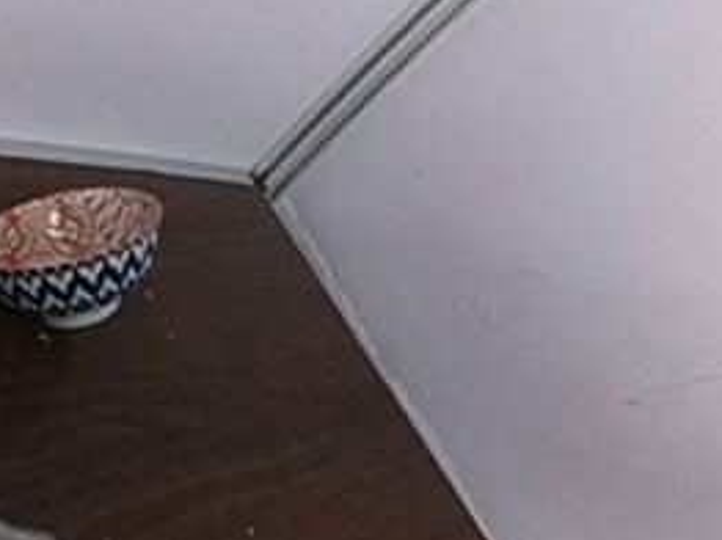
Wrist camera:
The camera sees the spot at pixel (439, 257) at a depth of 32.9 in.
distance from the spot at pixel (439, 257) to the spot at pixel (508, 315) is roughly 3.3 in
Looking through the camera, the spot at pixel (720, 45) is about 27.8 in away.
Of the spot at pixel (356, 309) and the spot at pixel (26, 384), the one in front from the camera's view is the spot at pixel (26, 384).
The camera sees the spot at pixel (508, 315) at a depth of 31.4 in.
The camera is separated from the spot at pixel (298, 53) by 31.7 in.
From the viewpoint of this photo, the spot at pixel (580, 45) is 30.4 in away.
